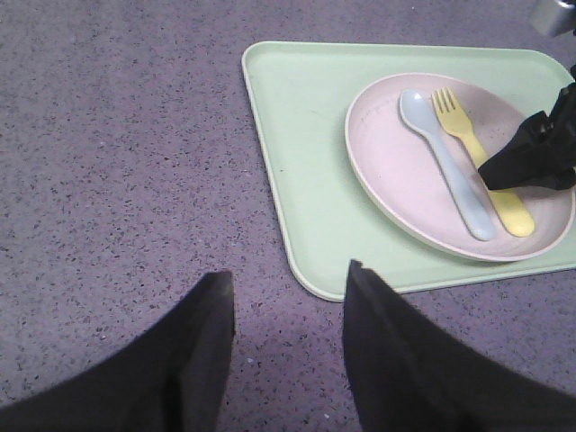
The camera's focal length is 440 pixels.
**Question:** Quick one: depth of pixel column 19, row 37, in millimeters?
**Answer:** Depth: 385 millimeters.

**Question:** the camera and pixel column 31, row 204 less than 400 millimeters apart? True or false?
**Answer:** True

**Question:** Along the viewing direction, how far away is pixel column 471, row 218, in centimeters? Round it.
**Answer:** 35 centimeters, roughly.

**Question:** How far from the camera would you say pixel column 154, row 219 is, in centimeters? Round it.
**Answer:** Around 31 centimeters.

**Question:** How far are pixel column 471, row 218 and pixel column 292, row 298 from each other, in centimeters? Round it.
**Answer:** About 16 centimeters.

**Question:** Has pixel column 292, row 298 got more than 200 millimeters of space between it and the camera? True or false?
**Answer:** True

